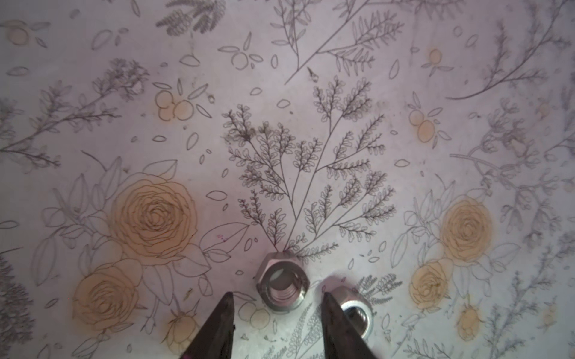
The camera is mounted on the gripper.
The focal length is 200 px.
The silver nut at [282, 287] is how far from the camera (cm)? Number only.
10.4
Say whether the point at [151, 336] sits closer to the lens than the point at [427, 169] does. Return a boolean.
true
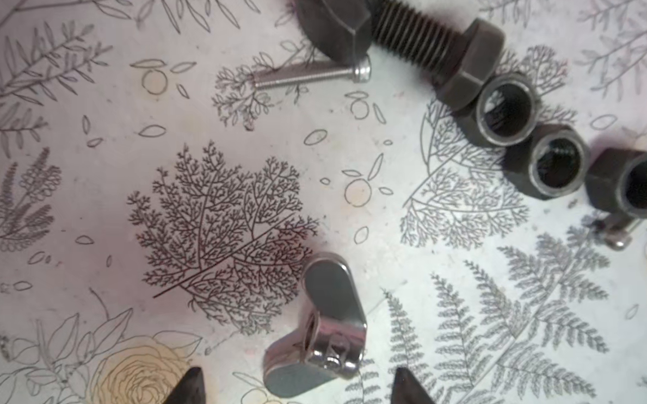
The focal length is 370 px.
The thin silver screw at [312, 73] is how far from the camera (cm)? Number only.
10.8
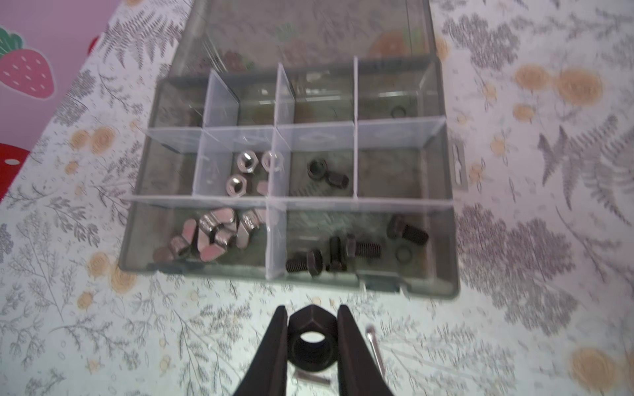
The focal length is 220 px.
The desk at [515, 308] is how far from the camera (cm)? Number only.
19.5
